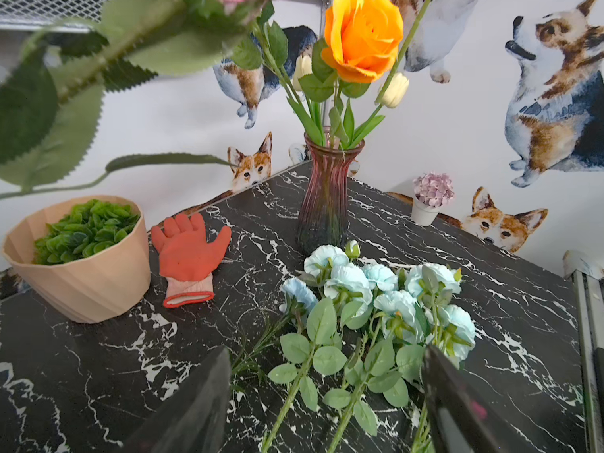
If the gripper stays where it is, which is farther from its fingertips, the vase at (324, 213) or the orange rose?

vase

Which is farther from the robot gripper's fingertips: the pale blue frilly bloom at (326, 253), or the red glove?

red glove

